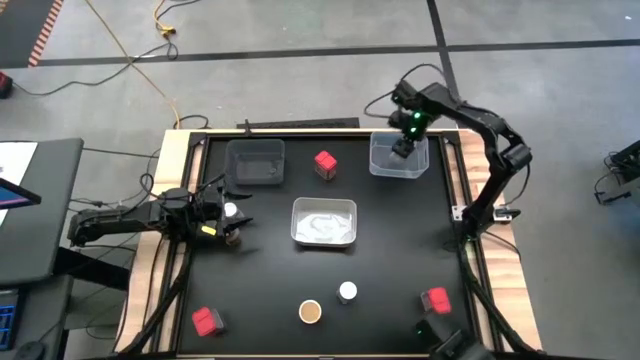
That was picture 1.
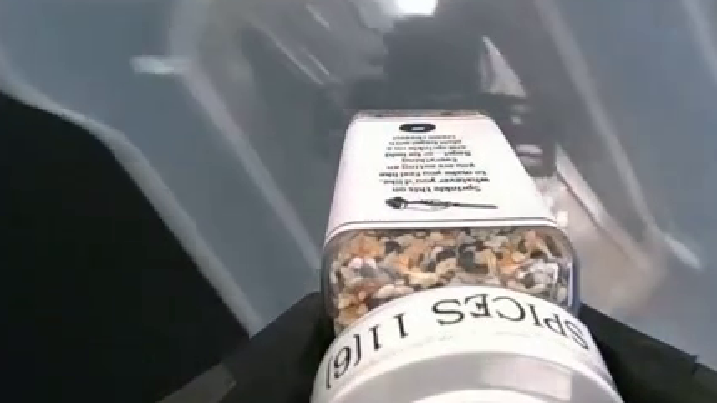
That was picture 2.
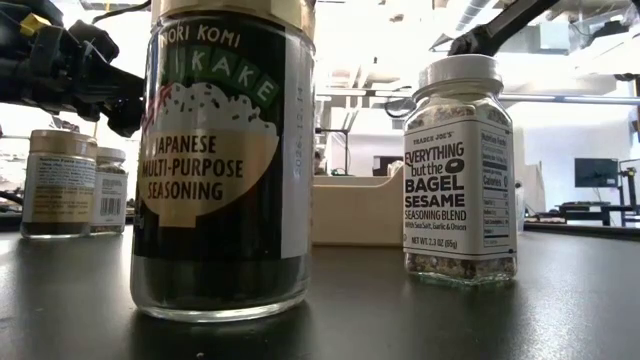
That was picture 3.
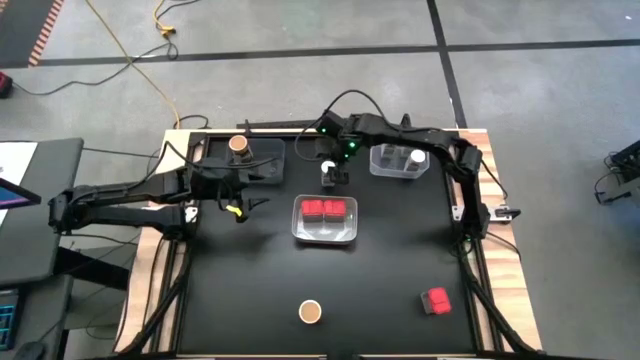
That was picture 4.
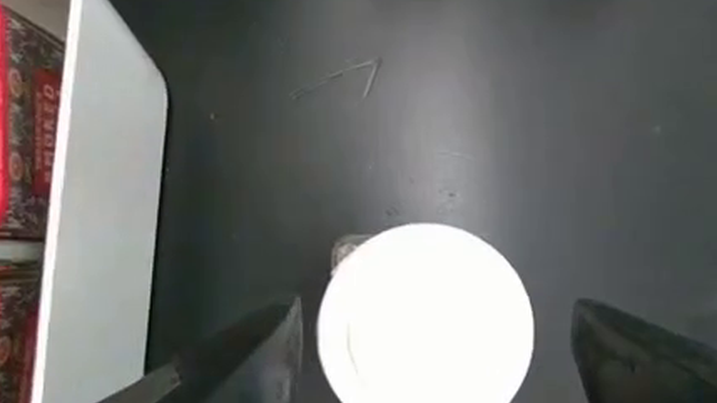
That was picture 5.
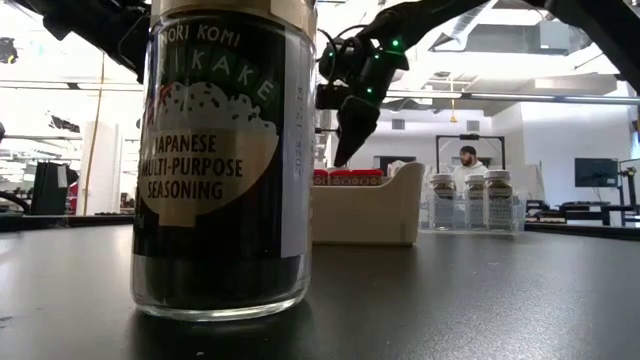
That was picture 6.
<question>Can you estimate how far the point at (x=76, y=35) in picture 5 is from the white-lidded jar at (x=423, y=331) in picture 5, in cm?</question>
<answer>11.5 cm</answer>
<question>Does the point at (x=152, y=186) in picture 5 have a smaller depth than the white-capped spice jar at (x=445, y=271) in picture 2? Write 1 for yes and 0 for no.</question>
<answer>0</answer>
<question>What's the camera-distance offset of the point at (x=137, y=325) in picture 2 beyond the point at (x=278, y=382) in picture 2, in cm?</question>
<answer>16.0 cm</answer>
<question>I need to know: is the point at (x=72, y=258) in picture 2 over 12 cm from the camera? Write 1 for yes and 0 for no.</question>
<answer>1</answer>
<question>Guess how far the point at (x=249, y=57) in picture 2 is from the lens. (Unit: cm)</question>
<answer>19.7 cm</answer>
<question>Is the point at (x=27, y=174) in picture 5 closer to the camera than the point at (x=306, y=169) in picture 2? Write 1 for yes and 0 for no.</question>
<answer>1</answer>
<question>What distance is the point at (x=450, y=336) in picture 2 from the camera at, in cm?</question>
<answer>6.8 cm</answer>
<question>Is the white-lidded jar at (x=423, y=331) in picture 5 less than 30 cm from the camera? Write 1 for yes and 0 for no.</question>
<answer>1</answer>
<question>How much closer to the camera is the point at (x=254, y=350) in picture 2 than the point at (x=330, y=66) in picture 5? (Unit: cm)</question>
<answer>15.9 cm</answer>
